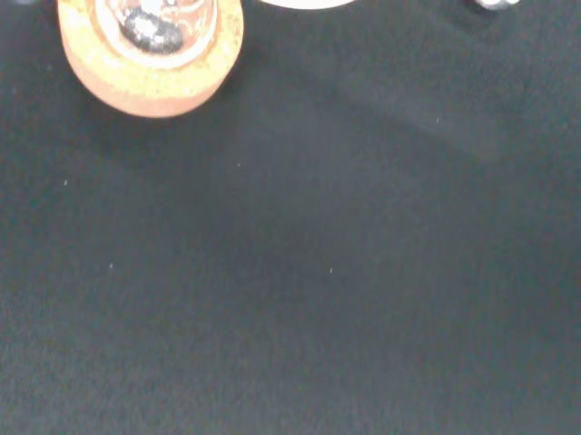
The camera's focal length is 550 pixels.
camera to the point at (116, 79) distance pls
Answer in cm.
approx. 23.7 cm
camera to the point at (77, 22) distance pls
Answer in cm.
approx. 23.2 cm
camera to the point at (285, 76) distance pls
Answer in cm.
approx. 29.4 cm
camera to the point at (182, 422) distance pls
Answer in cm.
approx. 26.2 cm
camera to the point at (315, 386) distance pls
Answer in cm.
approx. 28.6 cm
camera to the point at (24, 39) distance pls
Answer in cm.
approx. 25.2 cm
